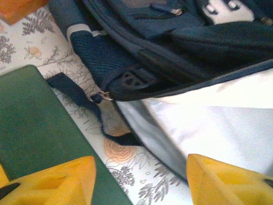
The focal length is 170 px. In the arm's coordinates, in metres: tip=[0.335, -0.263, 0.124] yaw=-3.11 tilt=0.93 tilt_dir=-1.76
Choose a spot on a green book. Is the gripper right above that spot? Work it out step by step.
Green book: pixel (34, 136)
Going straight down, the gripper lands at: (115, 172)
Gap right in the image ≈ -0.082 m
Gap up in the image ≈ 0.031 m
Image right, in the arm's axes = (cos(yaw), sin(yaw)) = (cos(-3.11), sin(-3.11)) = (-1.000, -0.032)
Image up, in the arm's axes = (-sin(yaw), cos(yaw)) = (0.032, -1.000)
Move = gap right · image right + gap up · image up = -0.082 · (-1.000, -0.032) + 0.031 · (0.032, -1.000) = (0.083, -0.028) m
Target = tip + move = (0.335, -0.263) + (0.083, -0.028) = (0.418, -0.291) m
Length of the move = √(0.083² + (-0.028)²) = 0.088 m
Lined up (within 0.02 m)? 0.088 ≥ 0.02, so no
